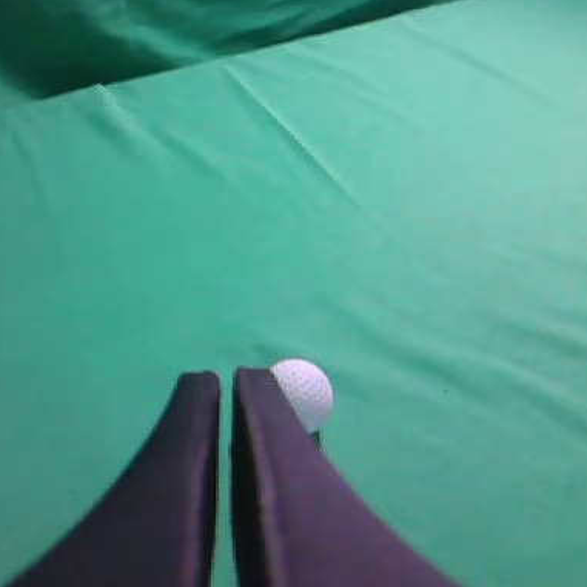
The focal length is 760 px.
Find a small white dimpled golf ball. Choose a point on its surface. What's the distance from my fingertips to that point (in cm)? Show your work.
Where the fingertips would meet: pixel (229, 428), depth: about 12.0 cm
Small white dimpled golf ball: pixel (305, 385), depth: about 39.8 cm
Ahead = object depth - fingertip depth = 39.8 - 12.0 = 27.8 cm
Right of the fingertips: about 4.5 cm
Down from the fingertips: about 5.1 cm
Total distance = sqrt(ahead^2 + right^2 + down^2) = sqrt(27.8^2 + 4.5^2 + 5.1^2) = 28.6 cm
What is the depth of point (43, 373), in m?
0.467
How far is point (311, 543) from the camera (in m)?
0.073
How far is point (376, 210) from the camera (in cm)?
58.0
